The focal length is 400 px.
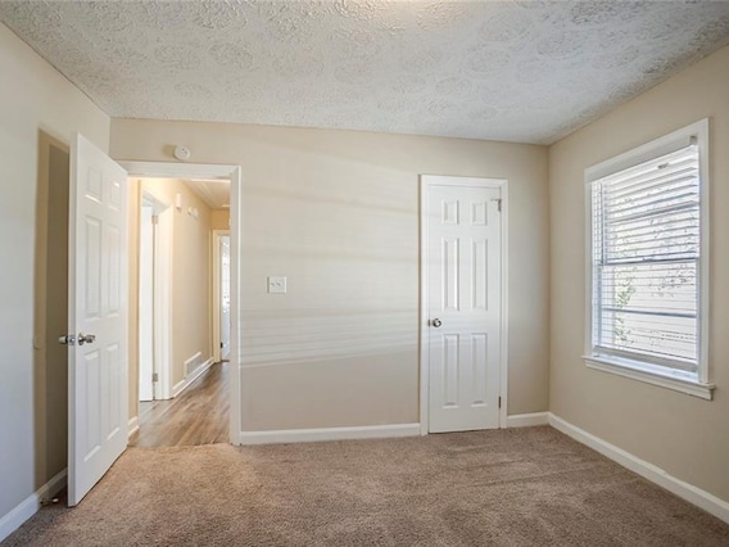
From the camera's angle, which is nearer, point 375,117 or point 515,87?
point 515,87

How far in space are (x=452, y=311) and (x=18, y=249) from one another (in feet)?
9.15

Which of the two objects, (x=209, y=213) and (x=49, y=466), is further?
(x=209, y=213)

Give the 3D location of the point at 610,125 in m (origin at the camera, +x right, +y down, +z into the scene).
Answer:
(1.71, -1.03, 2.80)

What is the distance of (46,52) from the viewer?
2.11 m

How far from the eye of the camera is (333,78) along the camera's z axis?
7.74 feet

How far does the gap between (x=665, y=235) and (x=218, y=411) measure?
3798 mm

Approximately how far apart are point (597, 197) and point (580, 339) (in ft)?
3.55

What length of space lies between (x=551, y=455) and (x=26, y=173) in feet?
11.8

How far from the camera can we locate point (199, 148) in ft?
9.83

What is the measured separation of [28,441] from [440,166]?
3170 millimetres

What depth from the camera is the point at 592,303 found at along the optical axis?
2961mm

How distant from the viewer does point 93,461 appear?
2.34m

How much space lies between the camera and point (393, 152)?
322 cm

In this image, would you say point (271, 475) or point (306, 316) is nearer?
point (271, 475)

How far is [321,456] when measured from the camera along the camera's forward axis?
9.21 feet

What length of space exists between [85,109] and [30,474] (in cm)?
214

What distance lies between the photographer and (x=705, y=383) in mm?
2134

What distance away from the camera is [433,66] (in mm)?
2204

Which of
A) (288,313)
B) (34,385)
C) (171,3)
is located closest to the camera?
(171,3)

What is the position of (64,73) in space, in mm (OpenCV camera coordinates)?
(-1727, -1150, 2325)

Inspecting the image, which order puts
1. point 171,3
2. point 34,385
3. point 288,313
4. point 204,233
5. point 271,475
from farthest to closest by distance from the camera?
point 204,233 → point 288,313 → point 271,475 → point 34,385 → point 171,3

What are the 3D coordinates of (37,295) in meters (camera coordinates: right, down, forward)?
(-1.74, 0.12, 2.15)
